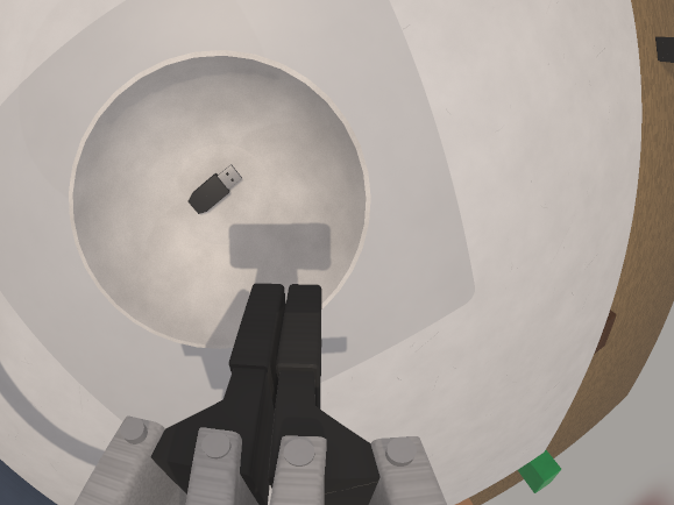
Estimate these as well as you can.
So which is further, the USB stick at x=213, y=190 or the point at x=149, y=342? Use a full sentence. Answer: Ranking the USB stick at x=213, y=190 and the point at x=149, y=342 by depth, the farther comes out as the point at x=149, y=342.
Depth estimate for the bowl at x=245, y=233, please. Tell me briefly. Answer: The bowl at x=245, y=233 sits 9.0 in from the camera.
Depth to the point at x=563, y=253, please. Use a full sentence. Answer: Relative to the camera, the point at x=563, y=253 sits at a depth of 13.5 in.
